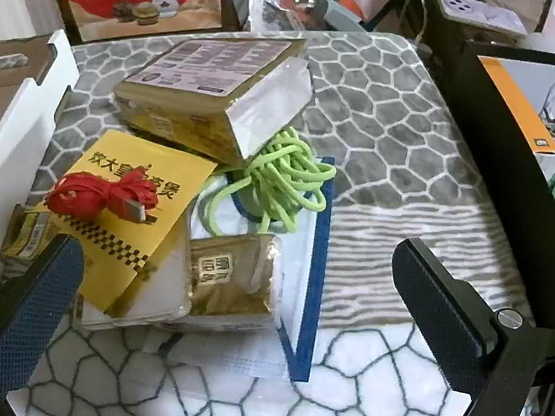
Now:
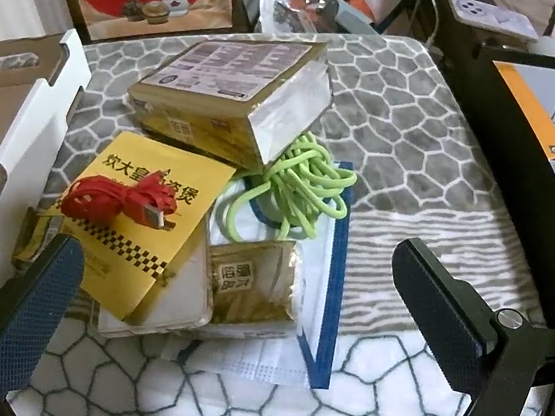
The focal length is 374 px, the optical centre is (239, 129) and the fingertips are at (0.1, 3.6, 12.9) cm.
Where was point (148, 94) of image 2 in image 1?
[131, 92]
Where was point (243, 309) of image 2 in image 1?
[223, 302]
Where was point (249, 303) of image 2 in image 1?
[228, 295]
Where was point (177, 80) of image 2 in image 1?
[159, 77]
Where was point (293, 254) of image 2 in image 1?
[272, 247]
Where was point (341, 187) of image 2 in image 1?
[320, 181]
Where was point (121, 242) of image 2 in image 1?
[104, 236]
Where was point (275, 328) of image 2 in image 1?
[254, 320]
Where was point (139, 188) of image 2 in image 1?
[121, 184]
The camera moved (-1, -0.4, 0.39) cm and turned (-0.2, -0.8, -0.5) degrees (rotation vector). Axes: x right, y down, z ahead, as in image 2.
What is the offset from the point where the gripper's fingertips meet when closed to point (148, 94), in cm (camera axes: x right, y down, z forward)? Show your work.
Match in image 1: (131, 92)
Lens distortion: too large to triangulate
Estimated depth ≈ 27.7 cm
Right of the camera ≈ -6.9 cm
Down from the camera ≈ -2.7 cm
From the fingertips = (right, down, depth) - fingertips = (-6.9, -2.7, 27.7) - (0.1, 3.6, 12.9) = (-7.0, -6.3, 14.8) cm
If I closed now, would that point be between the fingertips? no
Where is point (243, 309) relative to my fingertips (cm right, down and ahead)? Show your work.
Match in image 1: (223, 302)
Lens distortion: too large to triangulate
Estimated depth ≈ 18.4 cm
Right of the camera ≈ 0.2 cm
Down from the camera ≈ 9.7 cm
From the fingertips = (right, down, depth) - fingertips = (0.2, 9.7, 18.4) - (0.1, 3.6, 12.9) = (0.1, 6.1, 5.5) cm
If I closed now, would that point be between the fingertips? no
